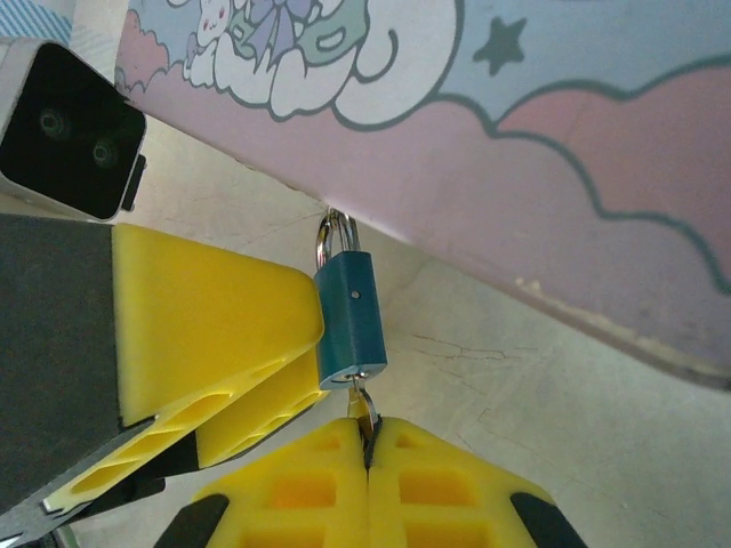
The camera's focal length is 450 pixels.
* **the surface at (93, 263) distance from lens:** 7.4 centimeters
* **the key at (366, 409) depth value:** 9.1 centimeters
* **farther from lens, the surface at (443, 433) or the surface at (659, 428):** the surface at (443, 433)
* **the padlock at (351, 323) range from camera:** 9.1 centimeters
